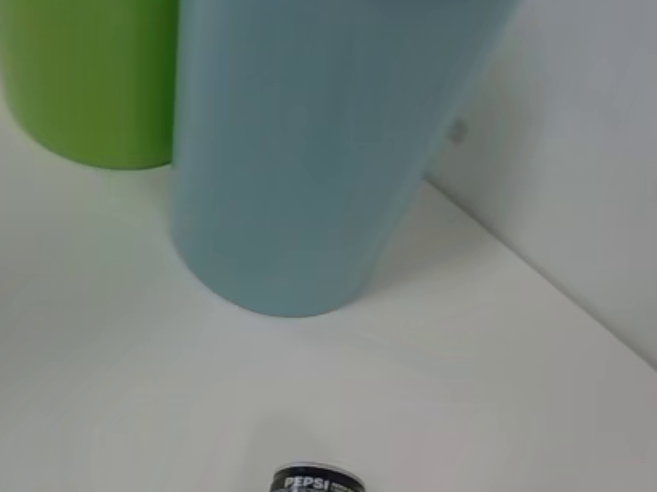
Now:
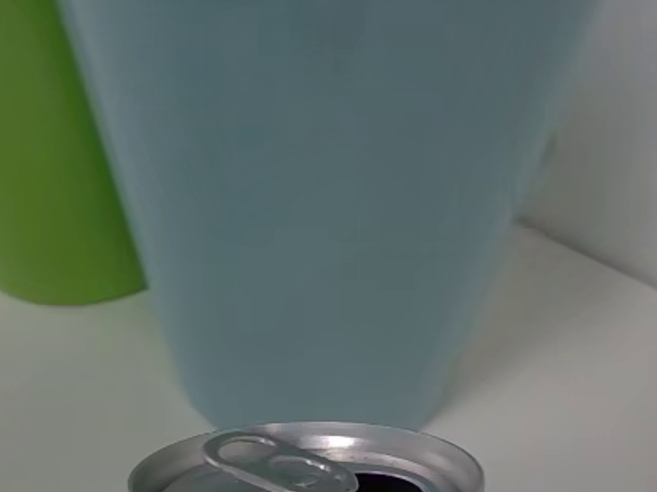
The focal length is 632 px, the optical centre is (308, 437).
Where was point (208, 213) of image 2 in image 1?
[250, 116]
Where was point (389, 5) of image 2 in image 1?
[384, 30]
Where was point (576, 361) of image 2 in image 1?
[455, 286]
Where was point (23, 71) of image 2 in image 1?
out of view
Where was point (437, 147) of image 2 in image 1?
[392, 110]
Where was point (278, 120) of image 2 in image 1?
[311, 72]
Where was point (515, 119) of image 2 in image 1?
[438, 104]
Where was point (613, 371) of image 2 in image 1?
[478, 298]
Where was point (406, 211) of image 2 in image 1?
[368, 144]
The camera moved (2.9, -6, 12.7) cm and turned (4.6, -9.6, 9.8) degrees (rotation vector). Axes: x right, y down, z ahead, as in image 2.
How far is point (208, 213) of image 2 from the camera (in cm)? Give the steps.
Same point in image 1: (250, 116)
Lens distortion: small
With the camera's turn undone = (250, 116) rotated by (-4.6, 9.6, -9.8) degrees = (309, 184)
Shift in x = 309 − 208 = 101 px
Pixels from centre = 309 − 308 = 1 px
Depth = (focal length × move right − pixels from centre × move ahead) / shift = (632 × 2.9 − 1 × 12.7) / 101 = (1832.8 − 12.7) / 101 = 1820.1 / 101 = 18.0 cm
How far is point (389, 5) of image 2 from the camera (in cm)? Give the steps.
Same point in image 1: (384, 30)
Lens distortion: too large to triangulate
Depth by eye ≈ 12.8 cm
